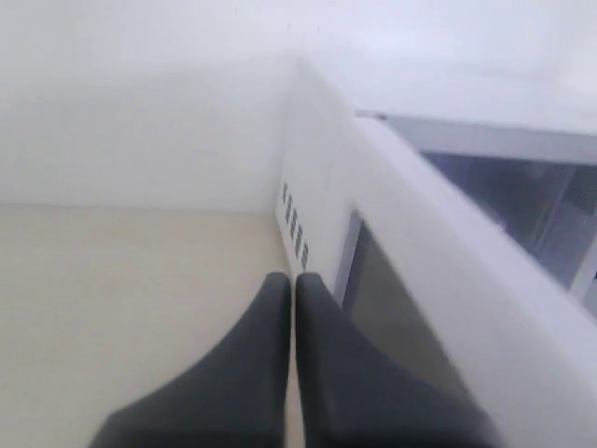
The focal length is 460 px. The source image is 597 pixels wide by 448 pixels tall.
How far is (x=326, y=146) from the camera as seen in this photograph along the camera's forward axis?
45.7 cm

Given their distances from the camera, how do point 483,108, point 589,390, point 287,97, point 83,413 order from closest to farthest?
point 589,390 → point 83,413 → point 483,108 → point 287,97

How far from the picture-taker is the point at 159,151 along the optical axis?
2.097ft

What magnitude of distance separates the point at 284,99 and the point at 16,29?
33.3 cm

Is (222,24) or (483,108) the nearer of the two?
(483,108)

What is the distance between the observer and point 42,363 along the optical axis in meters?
0.426

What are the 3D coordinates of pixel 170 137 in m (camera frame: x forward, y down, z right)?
(0.633, -0.090, -0.174)

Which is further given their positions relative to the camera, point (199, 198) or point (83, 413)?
point (199, 198)

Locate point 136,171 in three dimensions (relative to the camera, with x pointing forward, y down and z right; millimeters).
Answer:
(646, -45, -224)

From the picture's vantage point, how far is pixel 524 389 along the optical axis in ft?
0.576

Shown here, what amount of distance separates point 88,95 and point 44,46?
7.2 cm

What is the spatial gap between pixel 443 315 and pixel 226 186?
0.491m

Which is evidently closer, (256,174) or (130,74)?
(130,74)

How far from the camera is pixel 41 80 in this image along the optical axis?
0.575m

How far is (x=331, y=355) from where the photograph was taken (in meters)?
0.075

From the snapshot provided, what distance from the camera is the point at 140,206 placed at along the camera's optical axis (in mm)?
674

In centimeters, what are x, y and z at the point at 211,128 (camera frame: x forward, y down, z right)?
(63.8, -10.4, -11.9)

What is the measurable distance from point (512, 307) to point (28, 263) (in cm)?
53.7

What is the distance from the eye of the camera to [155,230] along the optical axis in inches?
25.29

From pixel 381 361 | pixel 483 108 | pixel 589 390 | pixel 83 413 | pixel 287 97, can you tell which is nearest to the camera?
pixel 381 361

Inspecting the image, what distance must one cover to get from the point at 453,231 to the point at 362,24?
479mm

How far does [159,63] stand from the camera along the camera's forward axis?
0.592 meters

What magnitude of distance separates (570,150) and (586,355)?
0.279 m
